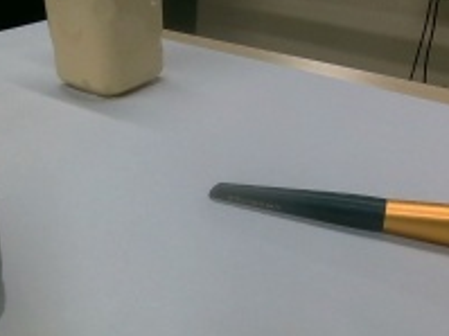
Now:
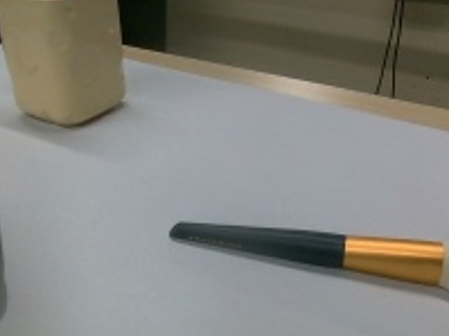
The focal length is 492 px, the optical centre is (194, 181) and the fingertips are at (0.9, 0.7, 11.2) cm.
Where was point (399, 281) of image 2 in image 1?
[439, 245]
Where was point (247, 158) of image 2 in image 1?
[284, 130]
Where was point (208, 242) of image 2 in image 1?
[248, 203]
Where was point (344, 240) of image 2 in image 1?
[385, 203]
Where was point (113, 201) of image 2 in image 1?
[152, 164]
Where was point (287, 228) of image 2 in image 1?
[328, 191]
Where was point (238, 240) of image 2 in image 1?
[278, 201]
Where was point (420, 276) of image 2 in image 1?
out of view
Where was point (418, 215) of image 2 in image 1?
out of view
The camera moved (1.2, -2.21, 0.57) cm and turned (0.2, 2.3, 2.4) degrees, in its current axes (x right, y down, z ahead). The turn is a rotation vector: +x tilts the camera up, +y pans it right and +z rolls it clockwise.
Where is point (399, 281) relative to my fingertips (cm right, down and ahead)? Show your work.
Same point in image 1: (439, 245)
Lens distortion: small
Without the rotation = (439, 245) rotated by (-0.2, -2.3, -2.4) degrees = (417, 236)
Disparity in y = 236 − 281 = -45 px
Pixels from centre = 236 − 181 = 55 px
Depth = (focal length × move down − pixels from centre × move ahead) / disparity = (492 × (-2.21) − 55 × 0.57) / (-45) = (-1087.32 − 31.35) / (-45) = -1118.67 / (-45) = 24.9 cm
Right of the camera = (x − centre x) × depth / focal length = (399 − 194) × 24.9 / 492 = 10.4 cm
Down from the camera = (y − centre y) × depth / focal length = (281 − 181) × 24.9 / 492 = 5.1 cm
Offset = (right, down, depth) − fingertips = (10.4, 5.1, 24.9) − (0.9, 0.7, 11.2) = (9.5, 4.4, 13.7) cm
Between the fingers? no
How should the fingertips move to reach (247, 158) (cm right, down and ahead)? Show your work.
Same point in image 1: (284, 130)
Lens distortion: small
Without the rotation = (284, 130) rotated by (-0.2, -2.3, -2.4) degrees = (262, 129)
Disparity in y = 129 − 158 = -29 px
Pixels from centre = 129 − 181 = -52 px
Depth = (focal length × move down − pixels from centre × move ahead) / disparity = (492 × (-2.21) − (-52) × 0.57) / (-29) = (-1087.32 − (-29.64)) / (-29) = -1057.68 / (-29) = 36.5 cm
Right of the camera = (x − centre x) × depth / focal length = (247 − 194) × 36.5 / 492 = 3.9 cm
Down from the camera = (y − centre y) × depth / focal length = (158 − 181) × 36.5 / 492 = -1.7 cm
Offset = (right, down, depth) − fingertips = (3.9, -1.7, 36.5) − (0.9, 0.7, 11.2) = (3.0, -2.4, 25.3) cm
Between the fingers? no
